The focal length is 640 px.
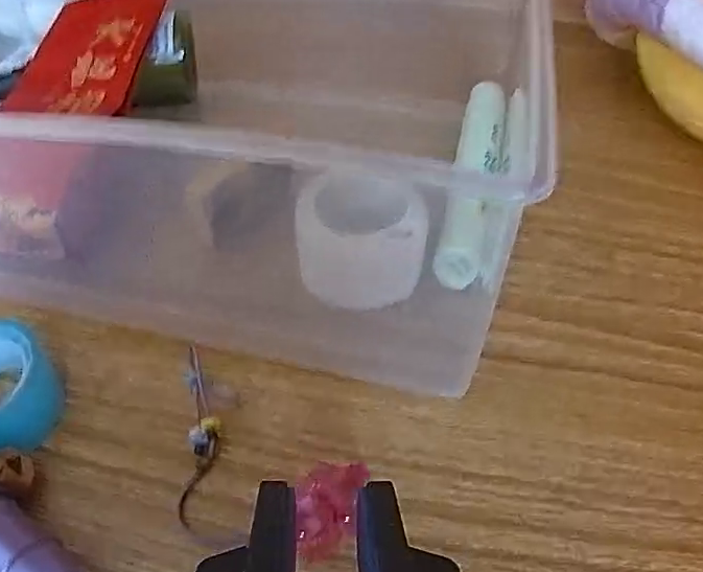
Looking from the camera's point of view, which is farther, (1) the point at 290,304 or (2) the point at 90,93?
(2) the point at 90,93

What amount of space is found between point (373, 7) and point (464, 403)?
0.166 m

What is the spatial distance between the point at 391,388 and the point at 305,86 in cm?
16.2

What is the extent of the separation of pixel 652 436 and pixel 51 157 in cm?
16.6

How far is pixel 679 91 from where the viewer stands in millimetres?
224

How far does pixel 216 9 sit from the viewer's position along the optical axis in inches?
10.22

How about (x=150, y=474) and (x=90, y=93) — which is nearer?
(x=150, y=474)

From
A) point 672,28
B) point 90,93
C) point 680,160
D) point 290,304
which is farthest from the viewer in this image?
point 680,160

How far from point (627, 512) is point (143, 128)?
143mm

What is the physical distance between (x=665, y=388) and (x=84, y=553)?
0.162 m

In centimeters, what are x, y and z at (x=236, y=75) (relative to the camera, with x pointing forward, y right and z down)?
(28.1, -5.1, -9.7)

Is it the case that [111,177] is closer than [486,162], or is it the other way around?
[111,177]

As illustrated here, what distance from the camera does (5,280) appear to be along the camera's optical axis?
0.183 m

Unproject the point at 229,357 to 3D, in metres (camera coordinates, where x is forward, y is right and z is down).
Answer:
(0.177, -0.034, 0.020)

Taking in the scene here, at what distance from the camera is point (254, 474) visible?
15.2 centimetres

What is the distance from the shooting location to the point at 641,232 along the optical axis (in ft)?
0.708

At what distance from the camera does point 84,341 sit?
0.596ft

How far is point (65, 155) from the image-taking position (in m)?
0.132

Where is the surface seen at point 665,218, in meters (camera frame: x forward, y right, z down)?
(0.222, 0.118, -0.027)

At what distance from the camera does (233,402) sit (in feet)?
0.547

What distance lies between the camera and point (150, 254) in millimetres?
154

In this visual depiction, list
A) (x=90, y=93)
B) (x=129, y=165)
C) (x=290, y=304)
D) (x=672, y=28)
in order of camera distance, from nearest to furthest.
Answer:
(x=129, y=165) < (x=290, y=304) < (x=672, y=28) < (x=90, y=93)
